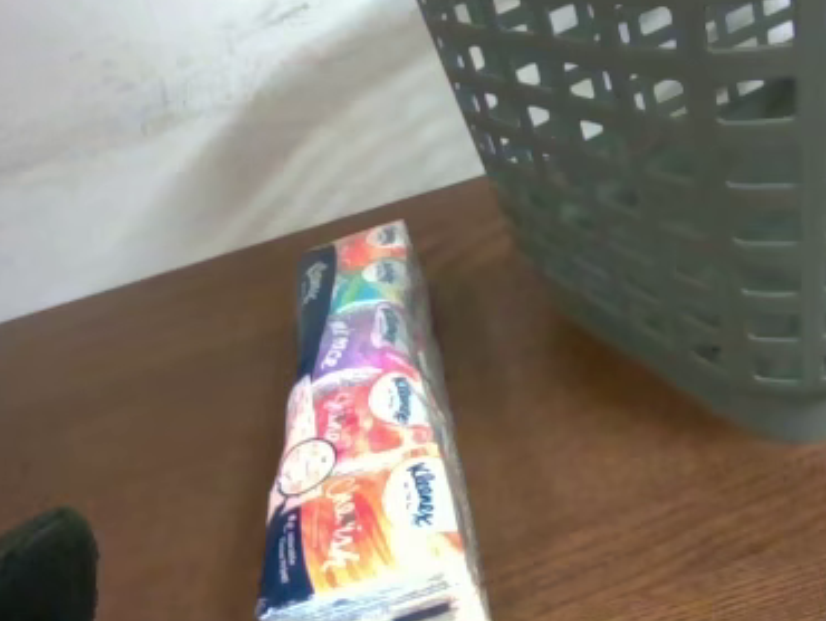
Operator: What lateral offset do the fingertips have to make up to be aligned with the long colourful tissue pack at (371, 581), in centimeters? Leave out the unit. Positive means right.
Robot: -4.3
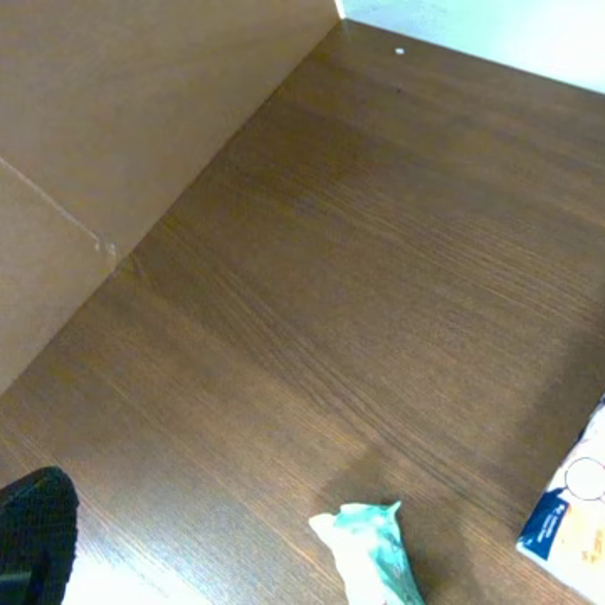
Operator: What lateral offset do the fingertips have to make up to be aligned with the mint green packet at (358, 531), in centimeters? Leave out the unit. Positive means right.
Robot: -1.5
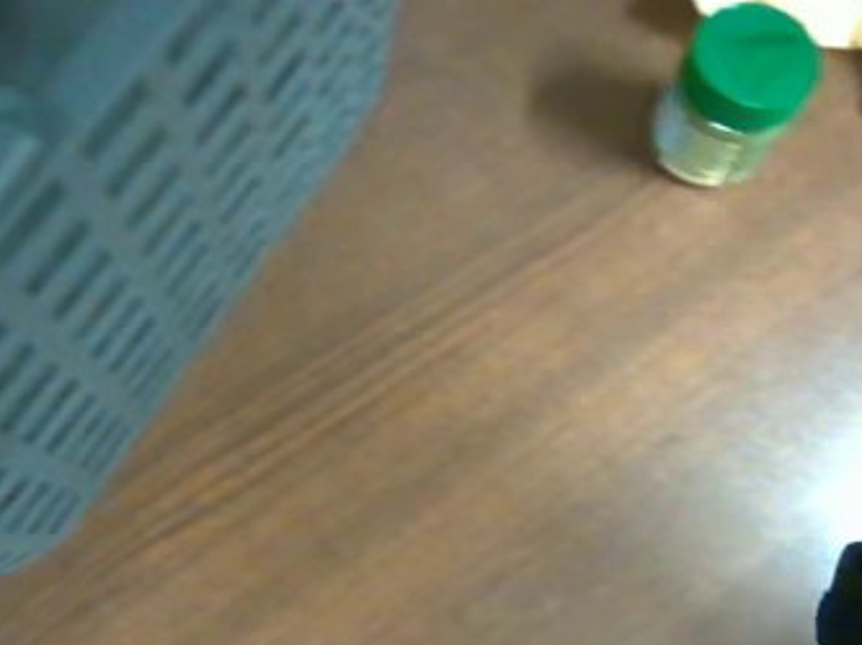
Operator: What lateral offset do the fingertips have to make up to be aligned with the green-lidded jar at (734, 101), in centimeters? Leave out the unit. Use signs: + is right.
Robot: 15.6
